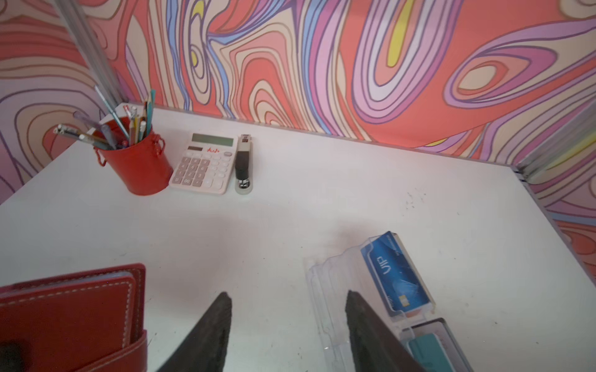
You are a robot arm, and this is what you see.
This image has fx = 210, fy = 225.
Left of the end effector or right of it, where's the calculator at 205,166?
Left
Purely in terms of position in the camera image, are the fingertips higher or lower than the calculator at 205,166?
Lower
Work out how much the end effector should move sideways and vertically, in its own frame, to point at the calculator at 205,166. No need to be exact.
Left by 7 in, down by 3 in
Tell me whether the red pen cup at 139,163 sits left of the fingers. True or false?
True
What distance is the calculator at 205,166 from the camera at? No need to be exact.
About 18 in
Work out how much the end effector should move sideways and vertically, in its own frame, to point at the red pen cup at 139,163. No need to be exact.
Left by 11 in, down by 2 in
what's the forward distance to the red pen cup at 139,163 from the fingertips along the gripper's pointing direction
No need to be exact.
About 11 in
